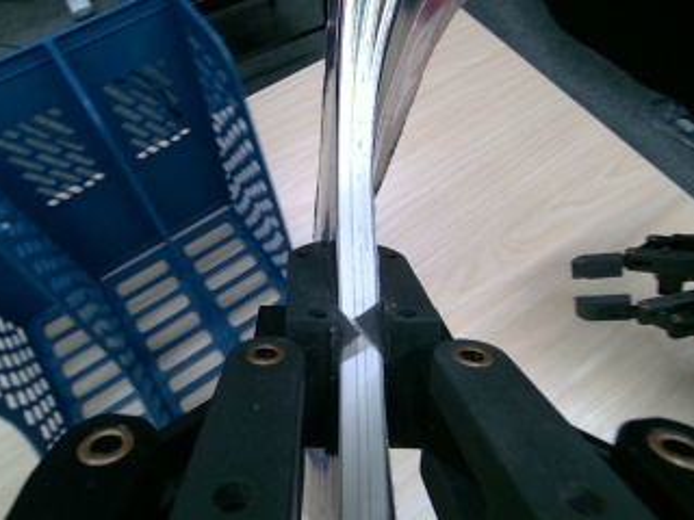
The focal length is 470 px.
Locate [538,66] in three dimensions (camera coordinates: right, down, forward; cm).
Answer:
(57.6, -58.7, 147.6)

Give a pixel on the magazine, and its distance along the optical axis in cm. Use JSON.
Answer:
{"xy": [363, 196], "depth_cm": 9.2}

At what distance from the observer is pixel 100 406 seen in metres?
0.432

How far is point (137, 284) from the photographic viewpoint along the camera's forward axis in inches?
19.09

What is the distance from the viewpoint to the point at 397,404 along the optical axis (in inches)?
3.26

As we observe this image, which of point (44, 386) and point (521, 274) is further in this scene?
point (521, 274)

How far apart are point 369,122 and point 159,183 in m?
0.388

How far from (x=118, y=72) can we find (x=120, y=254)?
218 millimetres

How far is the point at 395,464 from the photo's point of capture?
0.433 meters

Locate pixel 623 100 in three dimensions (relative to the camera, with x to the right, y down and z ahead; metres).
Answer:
(0.798, -0.463, 1.438)

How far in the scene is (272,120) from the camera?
1.935 ft

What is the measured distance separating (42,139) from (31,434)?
22.4cm

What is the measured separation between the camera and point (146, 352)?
1.496 feet

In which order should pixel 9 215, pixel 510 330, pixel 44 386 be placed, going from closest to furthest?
pixel 9 215 → pixel 44 386 → pixel 510 330

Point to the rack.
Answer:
(7,196)

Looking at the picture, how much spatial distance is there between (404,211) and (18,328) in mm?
420

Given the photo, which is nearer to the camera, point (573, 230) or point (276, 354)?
point (276, 354)

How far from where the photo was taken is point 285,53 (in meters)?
1.512

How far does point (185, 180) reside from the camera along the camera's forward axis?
456 mm
